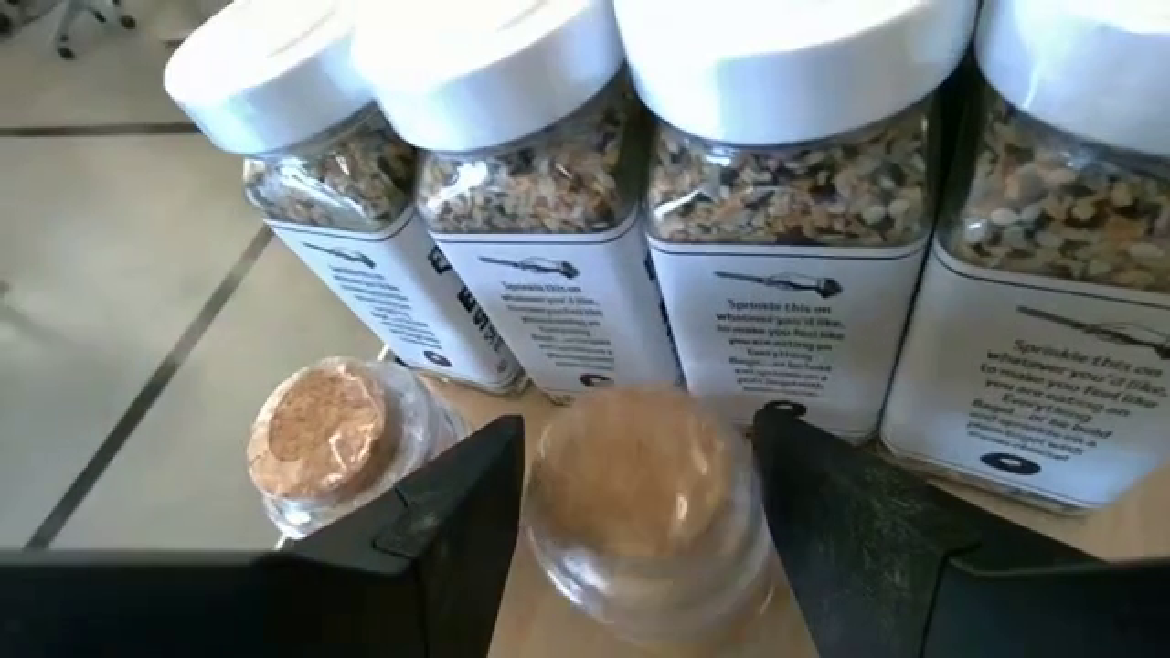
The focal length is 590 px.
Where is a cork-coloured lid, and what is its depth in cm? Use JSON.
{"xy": [322, 446], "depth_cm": 10.4}
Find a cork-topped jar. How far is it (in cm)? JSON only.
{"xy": [351, 426], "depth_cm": 10.5}
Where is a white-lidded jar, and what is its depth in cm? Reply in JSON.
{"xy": [494, 74], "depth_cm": 7.6}
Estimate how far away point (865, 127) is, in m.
0.068
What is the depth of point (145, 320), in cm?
171.1
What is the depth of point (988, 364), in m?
0.091
